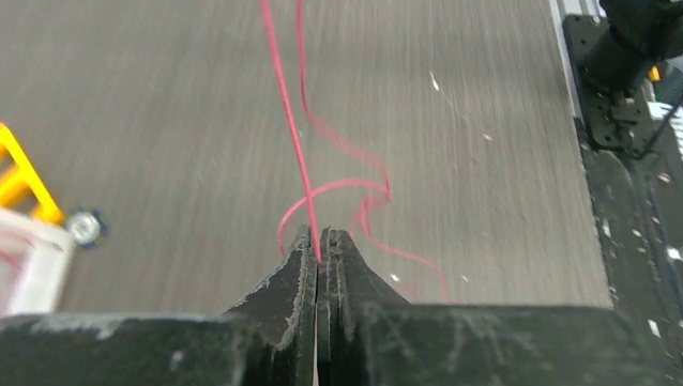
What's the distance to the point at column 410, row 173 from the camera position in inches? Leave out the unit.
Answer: 18.1
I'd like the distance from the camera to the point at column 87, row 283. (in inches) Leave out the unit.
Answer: 15.3
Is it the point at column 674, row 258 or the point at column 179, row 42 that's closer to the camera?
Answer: point at column 674, row 258
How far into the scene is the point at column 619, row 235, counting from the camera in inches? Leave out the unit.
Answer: 17.3
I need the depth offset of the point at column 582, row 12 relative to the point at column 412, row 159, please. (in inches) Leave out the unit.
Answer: 4.7
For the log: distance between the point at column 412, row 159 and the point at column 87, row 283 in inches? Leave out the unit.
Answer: 12.5
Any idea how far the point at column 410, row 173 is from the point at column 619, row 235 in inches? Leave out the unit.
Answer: 8.0
